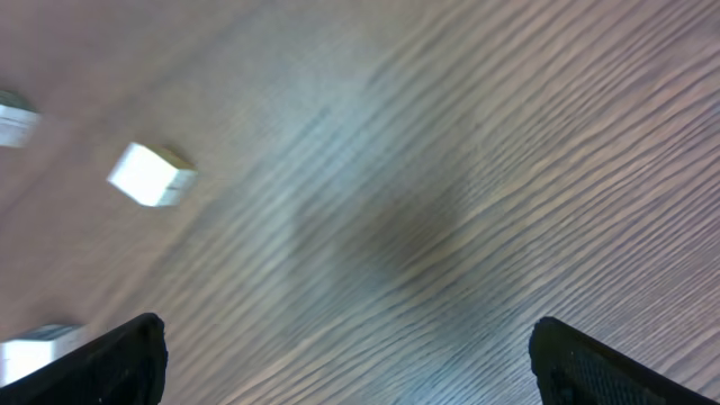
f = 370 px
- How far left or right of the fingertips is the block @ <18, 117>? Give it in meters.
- 0.239 m left
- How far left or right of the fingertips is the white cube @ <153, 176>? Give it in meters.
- 0.132 m left
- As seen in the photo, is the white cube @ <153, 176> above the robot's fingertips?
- yes
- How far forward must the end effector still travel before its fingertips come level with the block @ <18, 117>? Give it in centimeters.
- 18.2 cm
